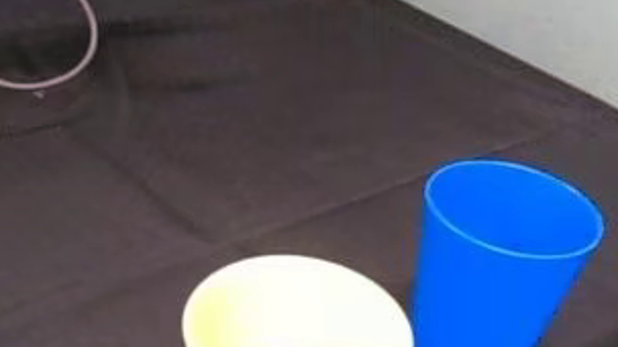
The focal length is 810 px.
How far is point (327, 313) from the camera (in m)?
0.250
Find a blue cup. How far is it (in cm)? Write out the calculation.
Pixel: (488, 301)
Endpoints: (417, 274), (565, 293)
Size in pixels = √((565 - 417)² + (293 - 274)²) = 149 px
Real size ≈ 5.2 cm
Distance = focal length · real size / size in pixels = 810 · 5.2 / 149 = 28.3 cm
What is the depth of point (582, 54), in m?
0.869
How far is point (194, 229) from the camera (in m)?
0.397
